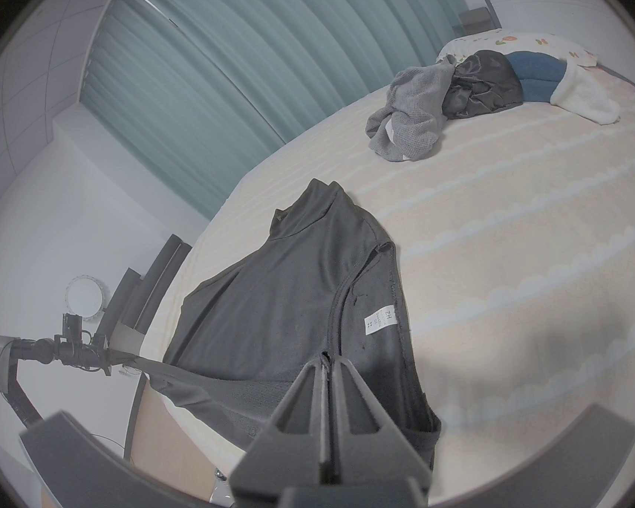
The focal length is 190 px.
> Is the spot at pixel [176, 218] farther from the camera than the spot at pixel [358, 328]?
Yes.
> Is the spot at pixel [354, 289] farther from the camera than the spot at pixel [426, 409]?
Yes.
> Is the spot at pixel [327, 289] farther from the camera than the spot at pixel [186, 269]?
No.
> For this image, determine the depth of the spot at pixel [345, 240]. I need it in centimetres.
Around 25.0 cm.
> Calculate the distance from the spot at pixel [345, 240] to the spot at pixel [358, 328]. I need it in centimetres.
Around 11.8 cm.
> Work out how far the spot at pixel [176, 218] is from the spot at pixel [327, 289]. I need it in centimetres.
Around 265.4 cm.
